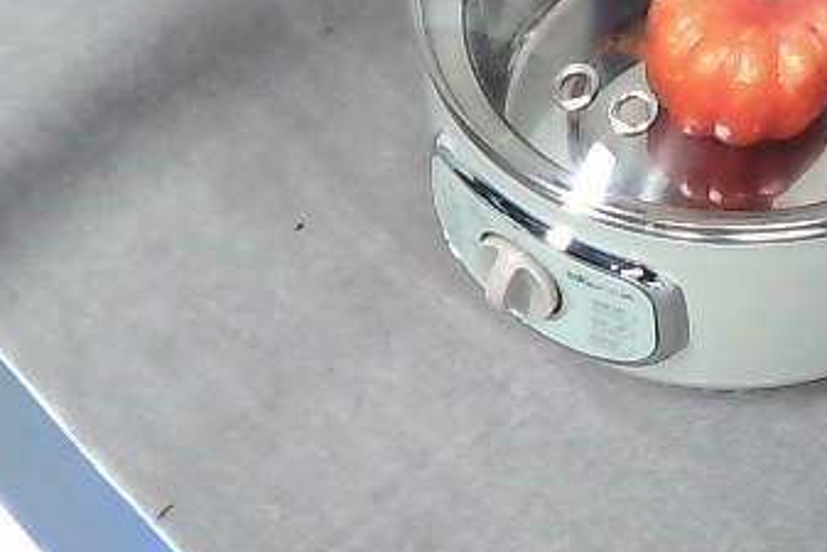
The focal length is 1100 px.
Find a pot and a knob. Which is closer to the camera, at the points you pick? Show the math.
Pot: pixel (680, 261), depth ≈ 36.8 cm
Knob: pixel (521, 285), depth ≈ 41.6 cm
Compare the depths: 36.8 < 41.6
Closer: pot
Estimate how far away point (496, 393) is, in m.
0.50
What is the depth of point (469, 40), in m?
0.43
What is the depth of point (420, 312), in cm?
52.2
